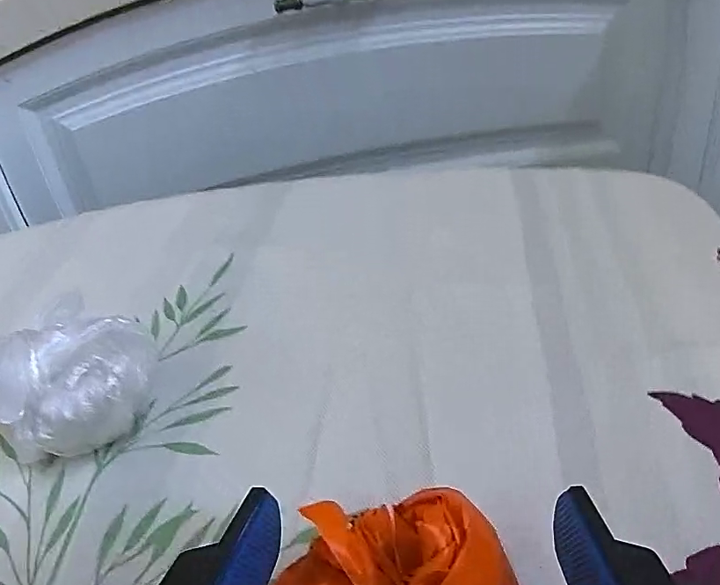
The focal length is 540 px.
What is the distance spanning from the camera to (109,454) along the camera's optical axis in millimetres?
172

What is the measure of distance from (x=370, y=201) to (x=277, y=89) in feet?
0.99

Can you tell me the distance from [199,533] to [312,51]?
0.47 m

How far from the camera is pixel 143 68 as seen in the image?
476 mm

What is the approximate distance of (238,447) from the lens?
0.17 m

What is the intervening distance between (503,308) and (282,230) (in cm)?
12.1

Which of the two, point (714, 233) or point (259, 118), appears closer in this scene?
point (714, 233)

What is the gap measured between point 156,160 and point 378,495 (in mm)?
491

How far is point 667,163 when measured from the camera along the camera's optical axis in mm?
646

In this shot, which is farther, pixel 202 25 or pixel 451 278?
pixel 202 25

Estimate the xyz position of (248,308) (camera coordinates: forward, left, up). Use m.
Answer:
(0.222, 0.046, -0.006)

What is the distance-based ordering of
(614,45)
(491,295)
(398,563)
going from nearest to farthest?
(398,563), (491,295), (614,45)

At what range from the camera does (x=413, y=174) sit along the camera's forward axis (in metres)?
0.29

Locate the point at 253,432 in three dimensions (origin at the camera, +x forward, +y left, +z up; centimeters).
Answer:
(17.1, 3.5, -4.5)

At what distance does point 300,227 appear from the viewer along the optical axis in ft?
0.88

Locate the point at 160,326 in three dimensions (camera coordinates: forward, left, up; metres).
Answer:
(0.223, 0.086, -0.013)

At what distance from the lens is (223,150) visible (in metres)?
0.55

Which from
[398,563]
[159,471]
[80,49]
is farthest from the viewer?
[80,49]

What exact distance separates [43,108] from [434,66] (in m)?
0.41

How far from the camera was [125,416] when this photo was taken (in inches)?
6.58

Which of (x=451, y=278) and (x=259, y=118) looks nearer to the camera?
(x=451, y=278)

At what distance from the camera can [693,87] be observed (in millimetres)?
551

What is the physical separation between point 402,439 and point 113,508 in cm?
9.7
